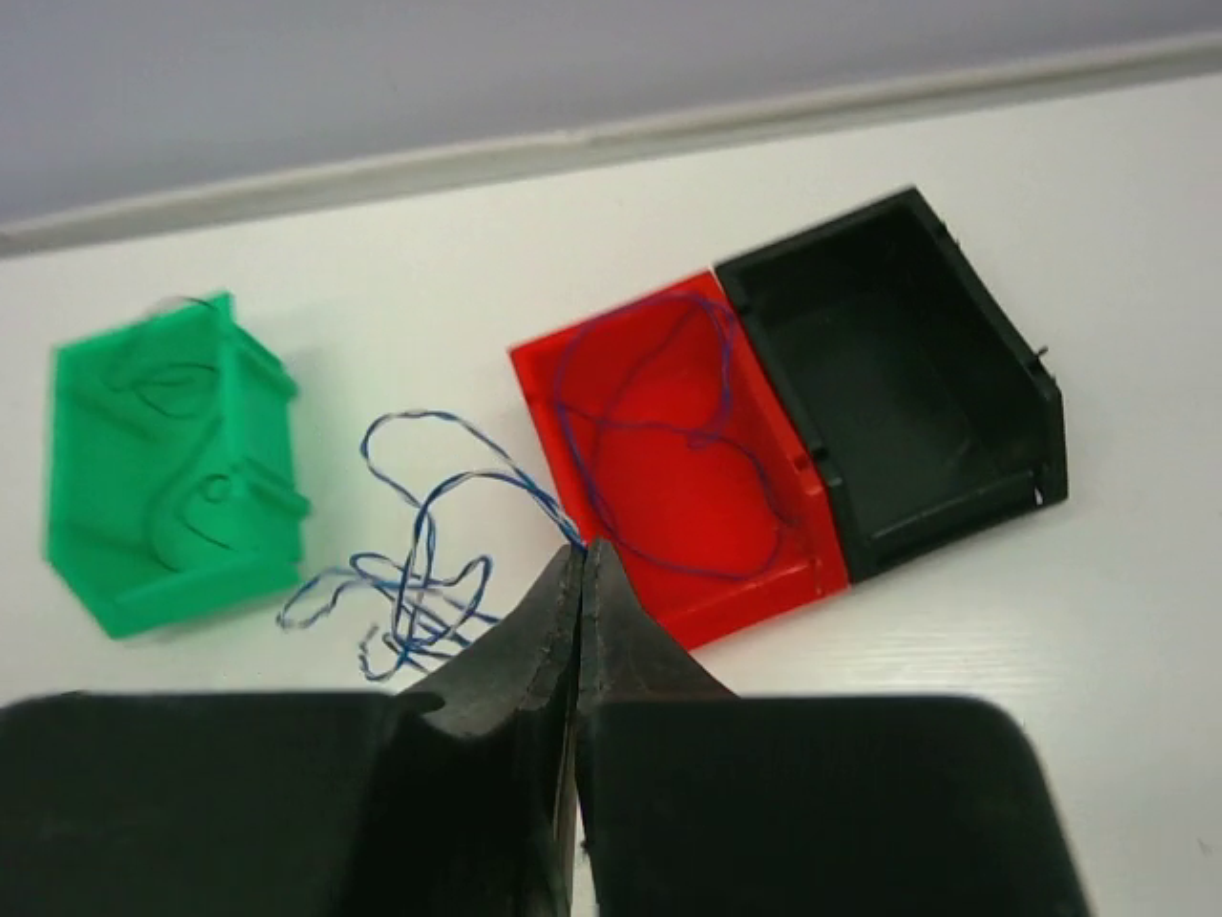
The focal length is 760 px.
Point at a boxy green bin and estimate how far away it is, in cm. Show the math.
Position in the image: (176, 511)
Edge pixels: (134, 325), (208, 611)
Size in pixels = √((208 - 134)² + (611 - 325)²) = 295 px
Actual size ≈ 18.3 cm
Depth = focal length × actual size / size in pixels = 760 × 18.3 / 295 = 47.1 cm
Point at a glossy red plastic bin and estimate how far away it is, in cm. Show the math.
Position in the image: (690, 501)
Edge pixels: (619, 308), (744, 626)
Size in pixels = √((744 - 619)² + (626 - 308)²) = 342 px
Actual size ≈ 18.0 cm
Depth = focal length × actual size / size in pixels = 760 × 18.0 / 342 = 40.0 cm
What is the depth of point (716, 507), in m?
0.438
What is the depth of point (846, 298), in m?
0.465
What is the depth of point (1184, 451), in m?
0.411
